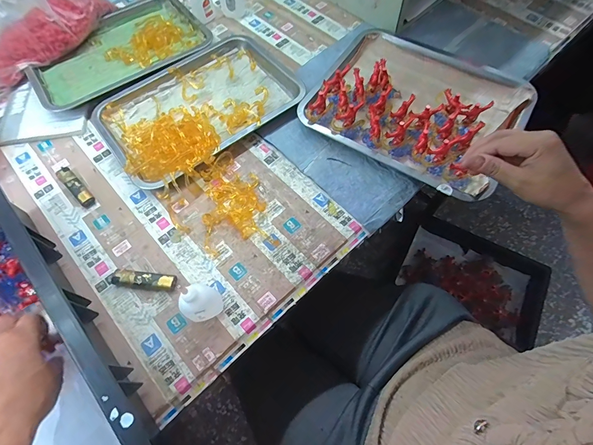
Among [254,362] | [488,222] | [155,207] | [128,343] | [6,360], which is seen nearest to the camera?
[6,360]

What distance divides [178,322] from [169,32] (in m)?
0.524

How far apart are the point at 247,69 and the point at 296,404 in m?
0.584

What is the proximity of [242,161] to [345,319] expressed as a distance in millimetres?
319

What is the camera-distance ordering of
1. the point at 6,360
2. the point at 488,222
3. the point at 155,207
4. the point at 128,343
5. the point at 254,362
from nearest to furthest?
1. the point at 6,360
2. the point at 128,343
3. the point at 155,207
4. the point at 254,362
5. the point at 488,222

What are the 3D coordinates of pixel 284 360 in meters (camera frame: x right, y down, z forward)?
(-0.021, 0.247, 0.580)

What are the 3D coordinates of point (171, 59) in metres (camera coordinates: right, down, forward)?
(-0.231, -0.301, 0.601)

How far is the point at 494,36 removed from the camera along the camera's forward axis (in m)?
0.577

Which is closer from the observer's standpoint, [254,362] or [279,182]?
[279,182]

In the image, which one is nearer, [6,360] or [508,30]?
[6,360]

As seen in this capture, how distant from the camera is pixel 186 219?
459 millimetres

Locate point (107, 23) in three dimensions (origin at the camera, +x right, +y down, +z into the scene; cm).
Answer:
(-36.8, -38.8, 63.1)

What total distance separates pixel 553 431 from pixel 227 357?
30.5 centimetres

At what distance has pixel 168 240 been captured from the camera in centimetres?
44.4

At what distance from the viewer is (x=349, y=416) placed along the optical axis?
45.2cm

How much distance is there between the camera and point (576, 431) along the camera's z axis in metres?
0.215

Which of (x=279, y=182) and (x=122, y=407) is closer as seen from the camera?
(x=122, y=407)

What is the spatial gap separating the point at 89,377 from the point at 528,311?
46.67 inches

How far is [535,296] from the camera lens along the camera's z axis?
1.052m

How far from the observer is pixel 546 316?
1.047 metres

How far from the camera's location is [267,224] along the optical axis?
1.483 ft

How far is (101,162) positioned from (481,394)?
0.593 metres

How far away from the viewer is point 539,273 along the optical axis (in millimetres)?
1046
